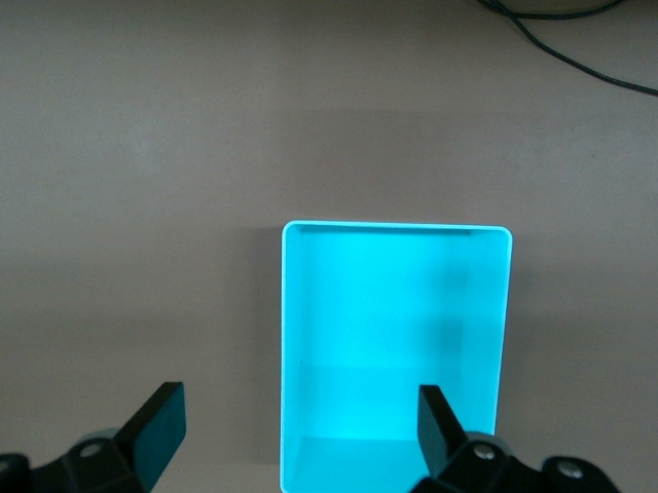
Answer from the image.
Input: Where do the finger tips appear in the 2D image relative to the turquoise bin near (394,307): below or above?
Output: The finger tips appear below the turquoise bin near (394,307) in the 2D image.
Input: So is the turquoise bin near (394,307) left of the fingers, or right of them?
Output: Pretty sure it's right.
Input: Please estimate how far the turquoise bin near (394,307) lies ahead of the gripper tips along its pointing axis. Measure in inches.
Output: Approximately 14.0 in.
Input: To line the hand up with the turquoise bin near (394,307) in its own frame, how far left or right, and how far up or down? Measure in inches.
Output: Shift 3.8 in right and 2.4 in down.
